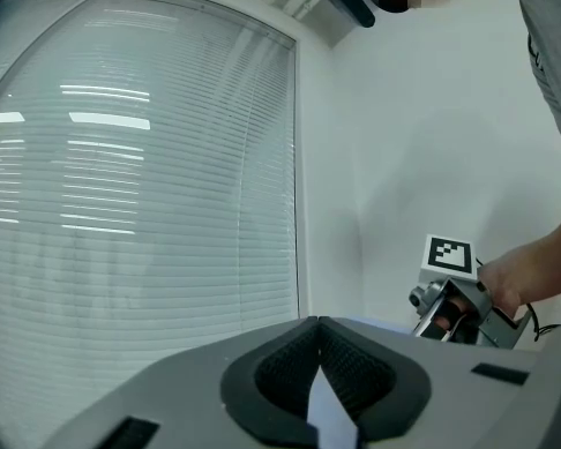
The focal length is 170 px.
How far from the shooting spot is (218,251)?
41.6cm

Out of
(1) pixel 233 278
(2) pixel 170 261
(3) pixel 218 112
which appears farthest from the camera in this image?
(3) pixel 218 112

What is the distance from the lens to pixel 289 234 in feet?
1.679

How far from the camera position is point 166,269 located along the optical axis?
1.151 ft

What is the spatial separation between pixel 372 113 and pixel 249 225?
0.723 meters

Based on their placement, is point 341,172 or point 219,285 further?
point 341,172

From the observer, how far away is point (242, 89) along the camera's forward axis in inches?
21.65

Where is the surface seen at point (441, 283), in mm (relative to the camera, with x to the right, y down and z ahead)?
(179, 67, 139)

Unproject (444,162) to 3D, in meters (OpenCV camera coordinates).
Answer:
(0.511, -0.211, 0.389)

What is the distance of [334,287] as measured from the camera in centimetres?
52.3

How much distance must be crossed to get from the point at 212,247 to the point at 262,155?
1.022 feet

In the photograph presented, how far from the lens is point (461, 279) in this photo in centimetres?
11.9

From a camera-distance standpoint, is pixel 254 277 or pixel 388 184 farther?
pixel 388 184

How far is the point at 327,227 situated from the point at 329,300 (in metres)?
0.239

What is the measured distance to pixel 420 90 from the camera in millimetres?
451

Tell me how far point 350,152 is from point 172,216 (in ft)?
2.402

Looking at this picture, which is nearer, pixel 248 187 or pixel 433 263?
pixel 433 263

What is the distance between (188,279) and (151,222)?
150 mm

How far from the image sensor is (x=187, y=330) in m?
0.338

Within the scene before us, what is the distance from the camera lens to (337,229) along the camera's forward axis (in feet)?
1.922

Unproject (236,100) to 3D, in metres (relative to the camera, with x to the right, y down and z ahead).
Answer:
(-0.162, -0.412, 0.526)

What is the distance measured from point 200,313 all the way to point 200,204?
0.250 metres

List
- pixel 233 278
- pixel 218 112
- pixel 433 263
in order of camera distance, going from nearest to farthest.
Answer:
1. pixel 433 263
2. pixel 233 278
3. pixel 218 112
